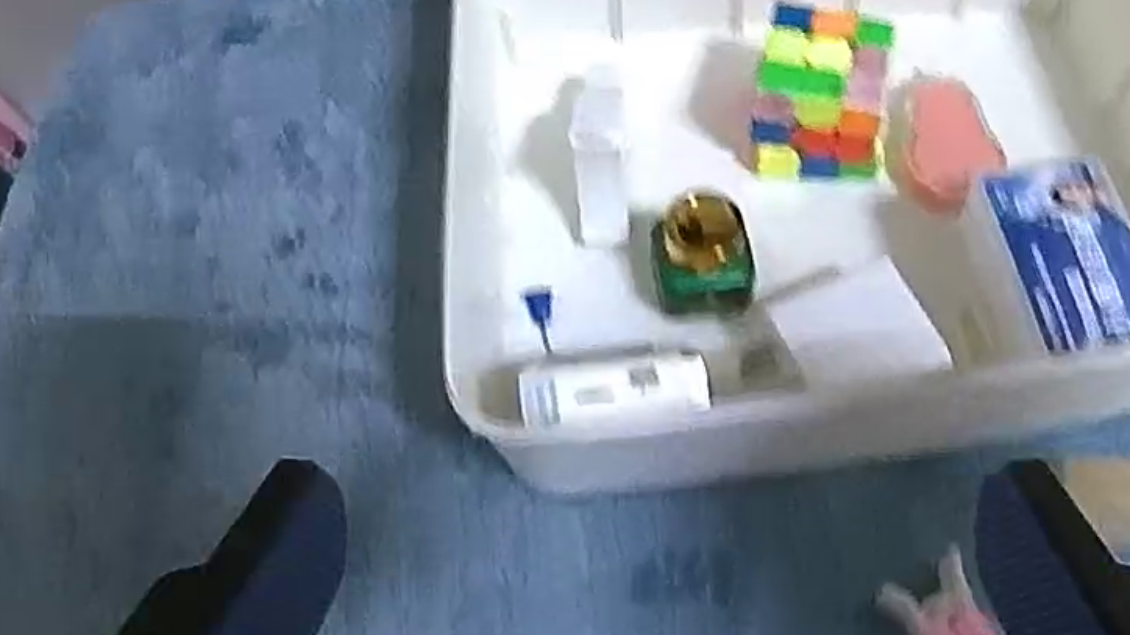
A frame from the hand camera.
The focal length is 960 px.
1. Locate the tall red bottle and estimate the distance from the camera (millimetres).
I can't tell, because I don't see any tall red bottle.
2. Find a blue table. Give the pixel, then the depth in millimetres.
(275, 301), 387 millimeters
